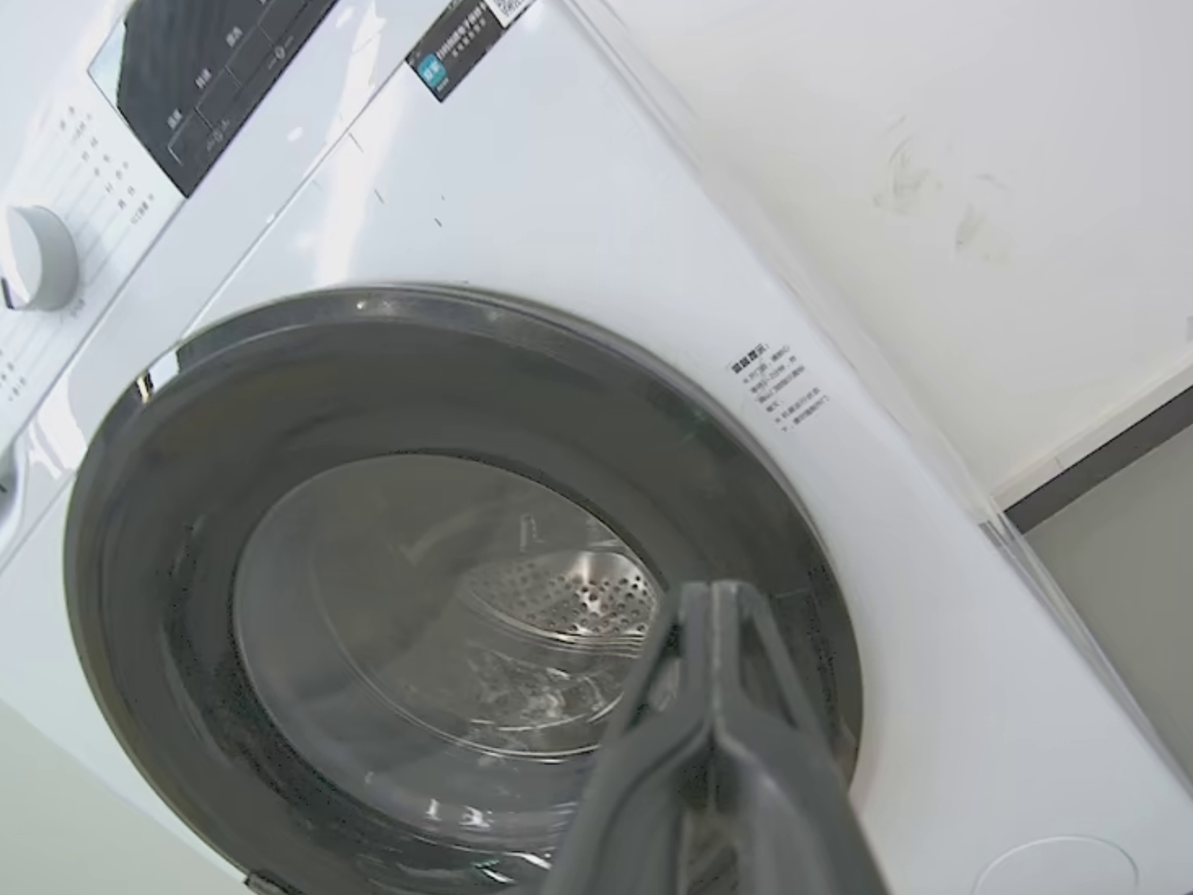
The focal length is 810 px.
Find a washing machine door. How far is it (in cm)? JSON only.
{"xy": [165, 669], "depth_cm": 51.2}
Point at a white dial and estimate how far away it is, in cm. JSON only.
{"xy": [35, 258], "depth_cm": 41.3}
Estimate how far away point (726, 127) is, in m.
0.92
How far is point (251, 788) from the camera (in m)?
0.56
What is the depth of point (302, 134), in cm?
38.8
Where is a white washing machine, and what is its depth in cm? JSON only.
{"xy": [964, 638], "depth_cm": 48.0}
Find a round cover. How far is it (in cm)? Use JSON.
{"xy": [1055, 892], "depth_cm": 57.0}
